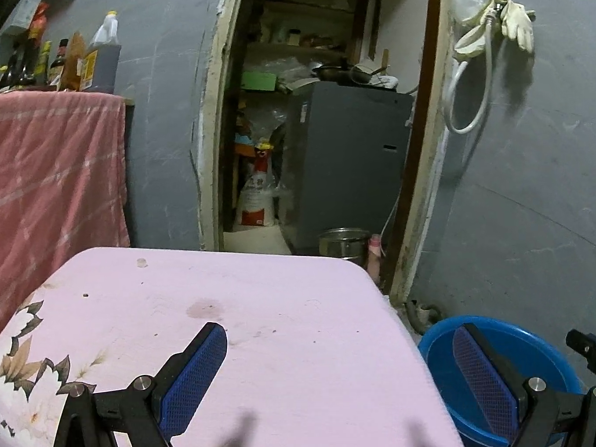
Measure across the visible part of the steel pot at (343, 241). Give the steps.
Physical size ≈ 20.4 cm
Opposite edges: (319, 236), (368, 249)
Size in pixels = sqrt((368 - 319)^2 + (249 - 236)^2) = 51 px
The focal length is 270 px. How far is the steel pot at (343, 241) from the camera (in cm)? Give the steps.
Depth = focal length * physical size / size in pixels = 270 * 20.4 / 51 = 108.0 cm
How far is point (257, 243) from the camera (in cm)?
144.0
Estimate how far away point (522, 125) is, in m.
0.589
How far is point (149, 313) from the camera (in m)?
0.211
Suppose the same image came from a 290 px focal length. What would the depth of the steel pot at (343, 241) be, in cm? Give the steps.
Depth = focal length * physical size / size in pixels = 290 * 20.4 / 51 = 116.0 cm
